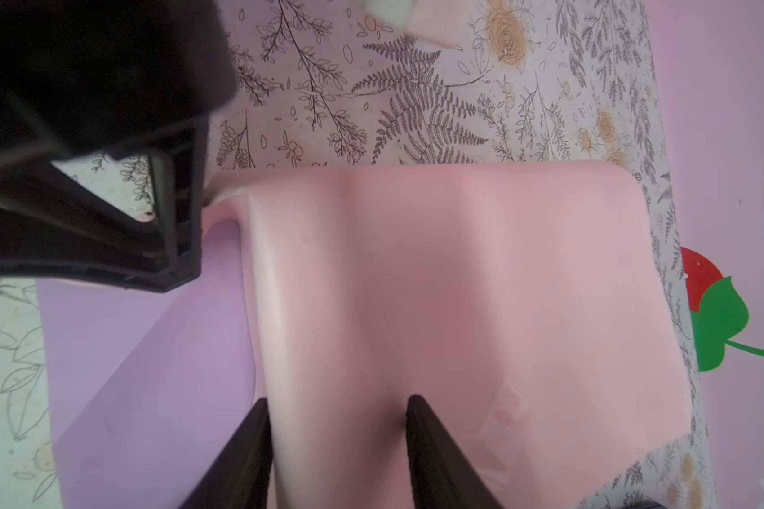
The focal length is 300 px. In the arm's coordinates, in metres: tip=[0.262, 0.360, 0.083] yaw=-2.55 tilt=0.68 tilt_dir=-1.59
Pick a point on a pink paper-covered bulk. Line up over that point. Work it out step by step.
Pink paper-covered bulk: at (473, 285)
Going straight down, the gripper lands at: (336, 416)
Offset right in the image ≈ 0.061 m
Offset up in the image ≈ 0.036 m
Image right, in the arm's axes = (cos(yaw), sin(yaw)) = (cos(-2.55), sin(-2.55)) = (-0.830, -0.558)
Image up, in the arm's axes = (-sin(yaw), cos(yaw)) = (0.558, -0.830)
Move = offset right × image right + offset up × image up = 0.061 × (-0.830, -0.558) + 0.036 × (0.558, -0.830) = (-0.031, -0.064) m
New position = tip + move = (0.262, 0.360) + (-0.031, -0.064) = (0.231, 0.296) m
Length of the move = √((-0.031)² + (-0.064)²) = 0.071 m
Lined up before moving (within 0.02 m)? 0.071 ≥ 0.02, so no
